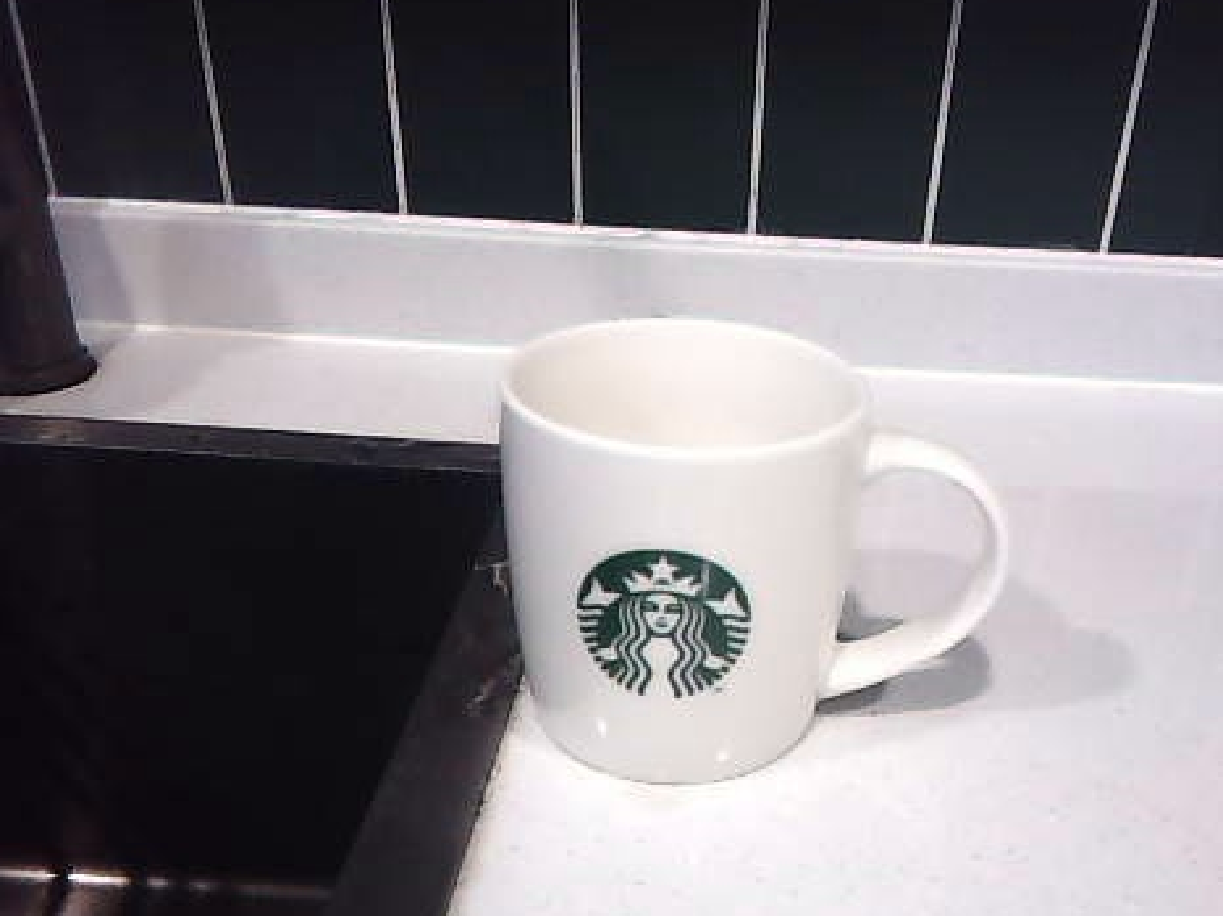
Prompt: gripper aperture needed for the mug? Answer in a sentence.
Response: A gripper closing on the mug needs an opening of about 11.8 cm.

